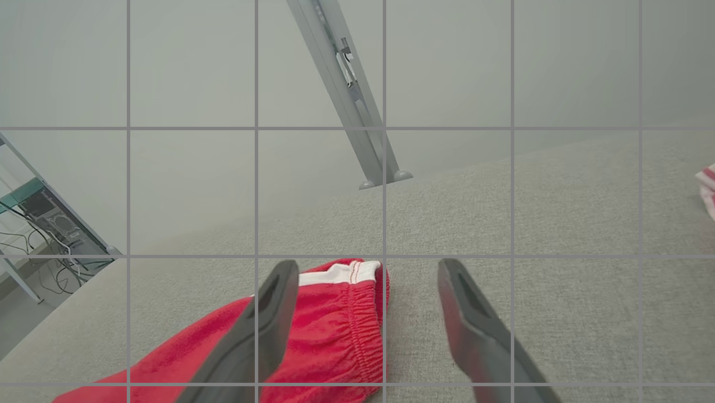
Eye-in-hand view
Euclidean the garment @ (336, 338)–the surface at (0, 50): 1007 mm
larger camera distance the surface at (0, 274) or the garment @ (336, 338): The surface at (0, 274)
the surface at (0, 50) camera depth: 721 mm
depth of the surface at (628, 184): 247 mm
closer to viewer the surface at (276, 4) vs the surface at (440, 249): The surface at (440, 249)
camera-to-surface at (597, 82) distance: 527 mm
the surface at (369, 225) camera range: 338 mm
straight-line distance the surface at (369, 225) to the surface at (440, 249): 93 mm
